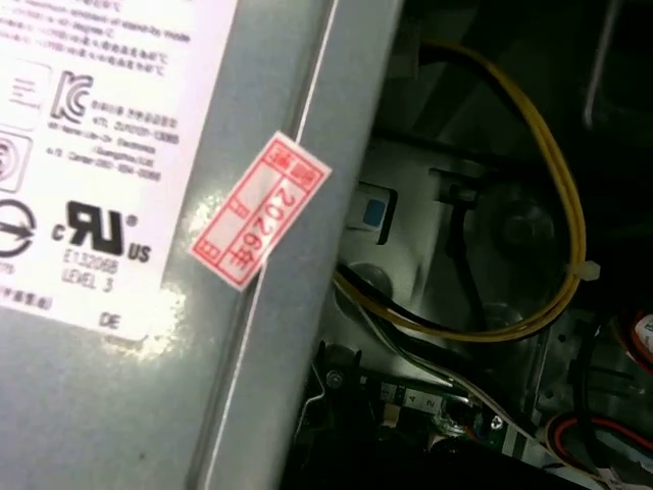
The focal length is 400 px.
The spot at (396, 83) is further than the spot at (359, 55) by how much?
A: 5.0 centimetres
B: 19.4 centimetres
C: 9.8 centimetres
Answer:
C
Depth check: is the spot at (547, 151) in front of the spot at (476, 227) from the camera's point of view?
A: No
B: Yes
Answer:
B
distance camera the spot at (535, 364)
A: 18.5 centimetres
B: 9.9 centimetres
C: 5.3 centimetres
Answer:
A
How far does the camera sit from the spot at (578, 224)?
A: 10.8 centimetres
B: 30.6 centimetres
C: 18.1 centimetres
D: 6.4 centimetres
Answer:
A
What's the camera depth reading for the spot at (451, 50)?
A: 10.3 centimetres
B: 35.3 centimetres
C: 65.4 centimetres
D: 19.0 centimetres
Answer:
A
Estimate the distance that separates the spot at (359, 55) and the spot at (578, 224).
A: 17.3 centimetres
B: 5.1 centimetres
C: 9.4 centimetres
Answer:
C
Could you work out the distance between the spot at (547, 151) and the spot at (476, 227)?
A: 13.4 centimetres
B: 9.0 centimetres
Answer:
B
